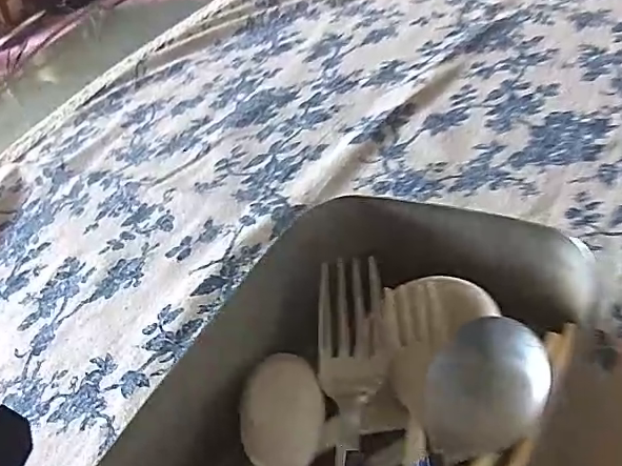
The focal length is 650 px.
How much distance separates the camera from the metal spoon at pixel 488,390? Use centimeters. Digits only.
21.4

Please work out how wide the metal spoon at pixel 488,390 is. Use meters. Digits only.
0.045

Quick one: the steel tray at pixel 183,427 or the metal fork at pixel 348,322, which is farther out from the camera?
metal fork

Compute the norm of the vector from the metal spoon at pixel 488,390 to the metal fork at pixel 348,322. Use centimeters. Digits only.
6.7

